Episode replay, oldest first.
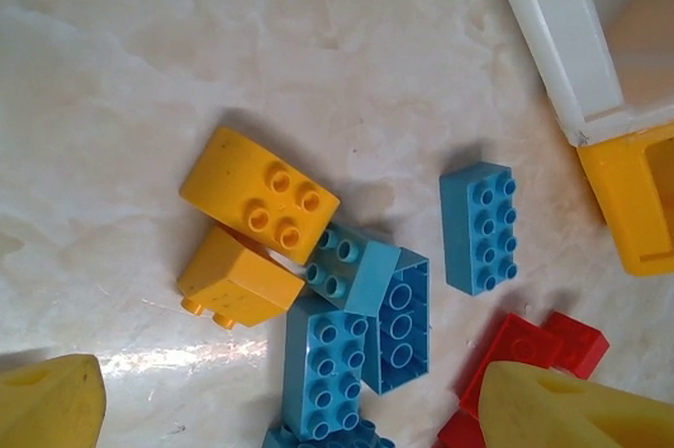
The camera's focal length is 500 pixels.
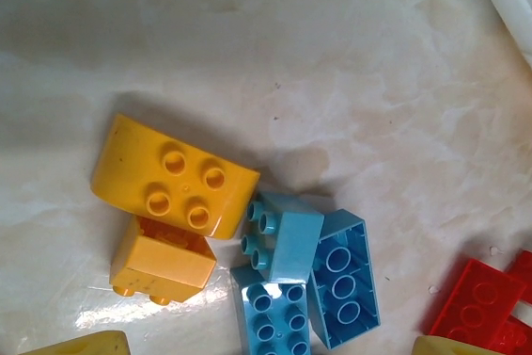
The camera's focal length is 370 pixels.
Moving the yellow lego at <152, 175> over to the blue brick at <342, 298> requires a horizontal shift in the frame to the right.
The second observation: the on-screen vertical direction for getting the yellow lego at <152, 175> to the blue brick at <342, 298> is down
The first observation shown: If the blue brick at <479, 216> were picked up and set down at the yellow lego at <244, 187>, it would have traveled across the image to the left.
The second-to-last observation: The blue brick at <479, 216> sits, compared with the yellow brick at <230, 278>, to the right in the photo.
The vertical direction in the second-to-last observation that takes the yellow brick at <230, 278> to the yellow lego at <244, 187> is up.
